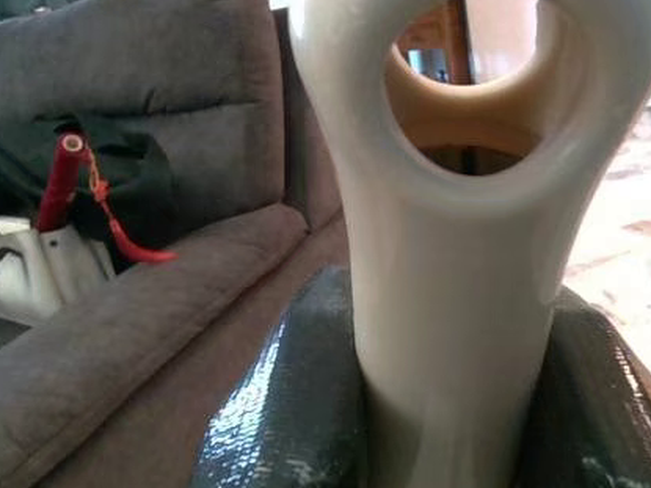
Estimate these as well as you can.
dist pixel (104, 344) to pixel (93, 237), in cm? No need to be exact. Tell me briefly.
24 centimeters
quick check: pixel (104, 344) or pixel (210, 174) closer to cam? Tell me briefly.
Pixel (104, 344), it seems.
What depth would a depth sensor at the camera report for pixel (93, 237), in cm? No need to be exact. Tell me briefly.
That's 101 centimeters.
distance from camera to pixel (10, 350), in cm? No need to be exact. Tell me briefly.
Roughly 84 centimeters.
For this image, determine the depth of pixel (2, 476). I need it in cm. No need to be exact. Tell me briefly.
Maybe 65 centimeters.
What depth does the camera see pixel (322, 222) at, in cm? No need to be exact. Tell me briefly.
Around 112 centimeters.
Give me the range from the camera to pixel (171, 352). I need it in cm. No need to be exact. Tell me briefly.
Around 85 centimeters.
